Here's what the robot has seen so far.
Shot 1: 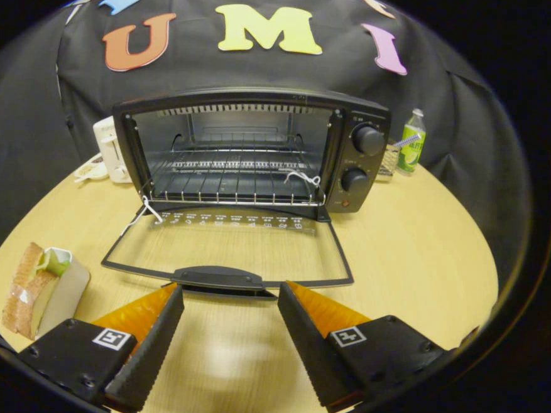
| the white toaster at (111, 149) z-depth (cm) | 27 |
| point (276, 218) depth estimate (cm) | 28 |
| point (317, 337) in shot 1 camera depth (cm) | 8 |
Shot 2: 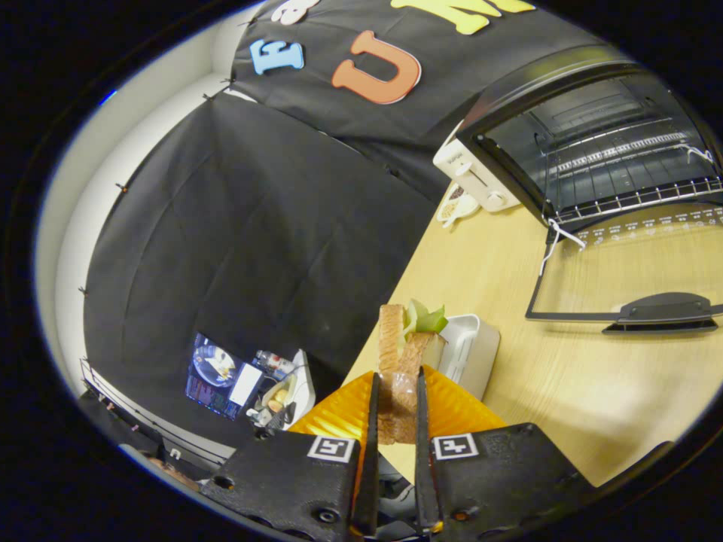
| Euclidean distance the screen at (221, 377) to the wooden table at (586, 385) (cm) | 98 |
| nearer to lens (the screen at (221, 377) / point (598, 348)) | point (598, 348) |
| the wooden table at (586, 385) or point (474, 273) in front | wooden table at (586, 385) |
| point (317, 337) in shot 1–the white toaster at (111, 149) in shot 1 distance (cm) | 41 |
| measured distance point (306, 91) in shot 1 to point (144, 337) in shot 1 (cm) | 26 |
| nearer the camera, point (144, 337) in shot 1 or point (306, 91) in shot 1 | point (144, 337) in shot 1 |
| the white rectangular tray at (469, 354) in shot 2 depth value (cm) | 19 |
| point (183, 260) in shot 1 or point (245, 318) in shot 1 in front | point (245, 318) in shot 1 |
